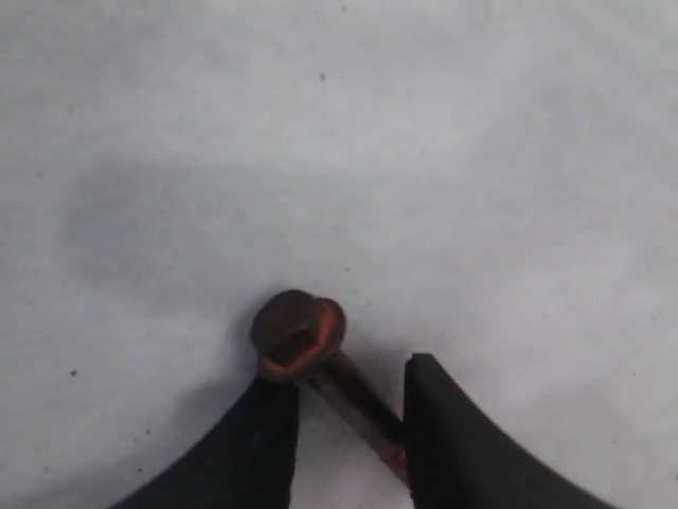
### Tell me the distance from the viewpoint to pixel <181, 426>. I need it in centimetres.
approximately 11.5 centimetres

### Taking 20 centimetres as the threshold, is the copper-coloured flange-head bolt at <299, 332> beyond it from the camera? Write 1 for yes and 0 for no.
0

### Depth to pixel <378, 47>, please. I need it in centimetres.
approximately 10.0 centimetres

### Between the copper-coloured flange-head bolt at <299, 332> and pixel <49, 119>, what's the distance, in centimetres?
approximately 5.8 centimetres

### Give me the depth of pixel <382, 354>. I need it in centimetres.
approximately 12.5 centimetres

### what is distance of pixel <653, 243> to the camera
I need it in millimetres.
approximately 139 millimetres

